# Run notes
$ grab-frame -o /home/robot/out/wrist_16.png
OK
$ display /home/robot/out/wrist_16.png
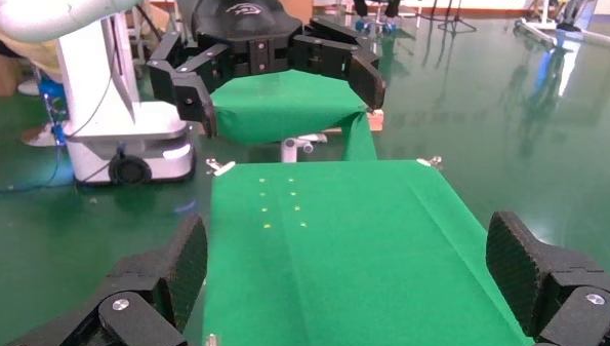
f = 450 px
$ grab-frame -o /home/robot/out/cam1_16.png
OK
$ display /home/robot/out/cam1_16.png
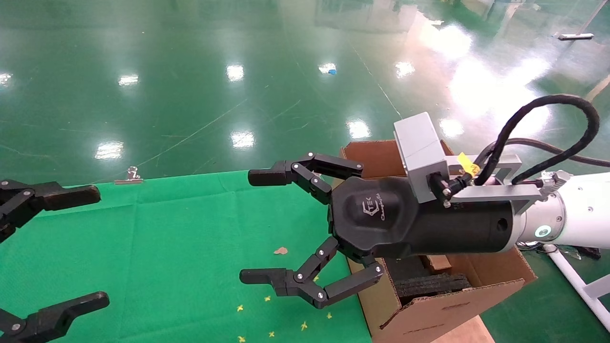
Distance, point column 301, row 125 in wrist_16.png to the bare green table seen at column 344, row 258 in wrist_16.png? Approximately 0.64 metres.
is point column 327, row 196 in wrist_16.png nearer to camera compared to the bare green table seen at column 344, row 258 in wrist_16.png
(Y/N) N
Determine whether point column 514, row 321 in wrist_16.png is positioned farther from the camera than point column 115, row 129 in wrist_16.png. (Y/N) N
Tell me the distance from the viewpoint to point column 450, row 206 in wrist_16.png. It's about 0.92 metres away.
